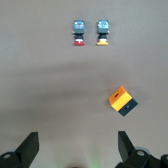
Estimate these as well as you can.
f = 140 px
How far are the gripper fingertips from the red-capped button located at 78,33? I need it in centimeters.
Around 37.3 centimetres.

